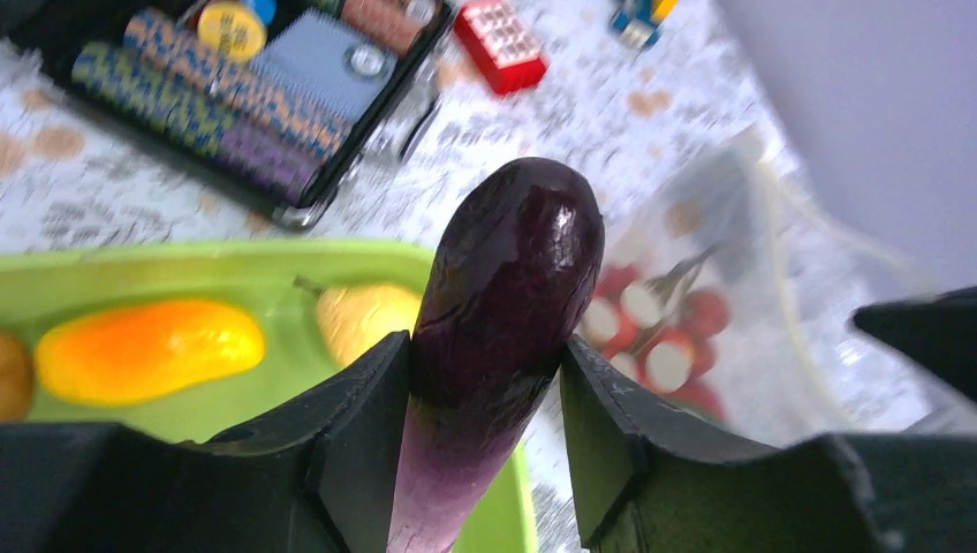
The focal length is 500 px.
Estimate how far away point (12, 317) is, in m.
0.284
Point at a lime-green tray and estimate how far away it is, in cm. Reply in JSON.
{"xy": [59, 285], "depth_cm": 28.0}
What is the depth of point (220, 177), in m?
0.359
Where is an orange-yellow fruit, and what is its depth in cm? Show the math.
Position in the image: (127, 354)
Edge pixels: (141, 305), (159, 397)
Apparent span = sqrt((159 - 141)**2 + (397 - 305)**2) = 94 px
Actual span ~ 5.6 cm
Distance from the camera = focal length * actual span / apparent span = 500 * 5.6 / 94 = 29.8 cm
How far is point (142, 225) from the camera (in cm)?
35.6
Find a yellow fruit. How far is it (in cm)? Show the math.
Position in the image: (361, 311)
Edge pixels: (322, 335), (403, 289)
Apparent span = sqrt((403 - 322)**2 + (335 - 289)**2) = 93 px
Actual span ~ 6.2 cm
Distance from the camera = focal length * actual span / apparent span = 500 * 6.2 / 93 = 33.3 cm
